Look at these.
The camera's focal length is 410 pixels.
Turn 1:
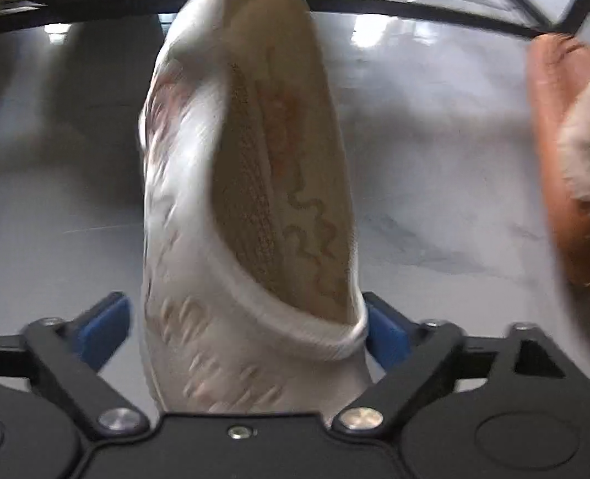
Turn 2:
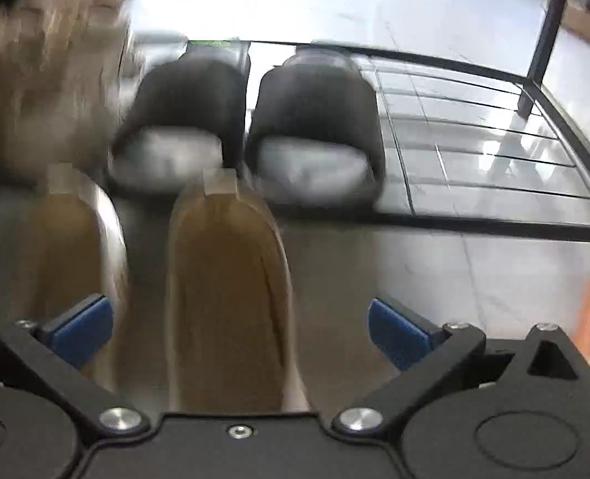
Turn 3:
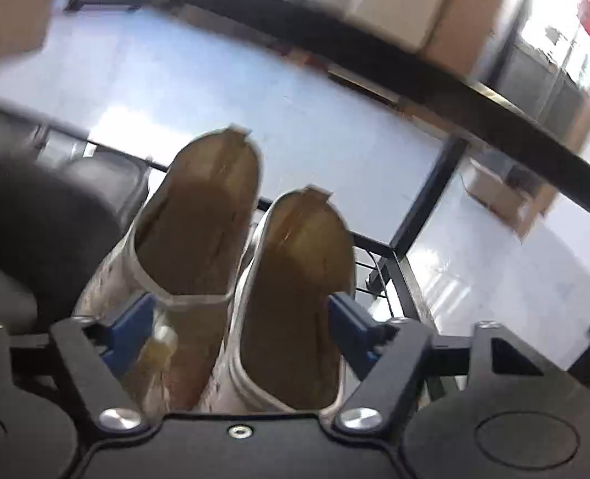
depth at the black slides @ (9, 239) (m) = 0.187
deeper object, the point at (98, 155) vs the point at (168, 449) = point at (98, 155)
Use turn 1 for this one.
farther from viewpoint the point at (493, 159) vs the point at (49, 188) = point at (493, 159)
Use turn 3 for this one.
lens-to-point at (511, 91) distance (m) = 2.133
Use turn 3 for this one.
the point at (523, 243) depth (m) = 1.012
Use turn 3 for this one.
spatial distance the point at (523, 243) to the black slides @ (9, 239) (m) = 1.144
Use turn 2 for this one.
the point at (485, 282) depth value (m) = 0.336
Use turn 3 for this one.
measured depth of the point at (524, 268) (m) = 0.853
